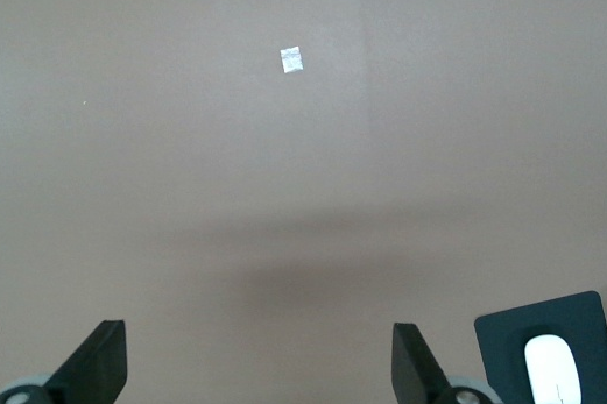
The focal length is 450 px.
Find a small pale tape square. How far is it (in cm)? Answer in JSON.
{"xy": [289, 55], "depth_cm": 57.1}
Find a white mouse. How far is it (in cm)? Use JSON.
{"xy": [550, 363], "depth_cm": 56.5}
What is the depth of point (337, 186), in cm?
58.2
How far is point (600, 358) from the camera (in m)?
0.578
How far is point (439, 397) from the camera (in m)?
0.108
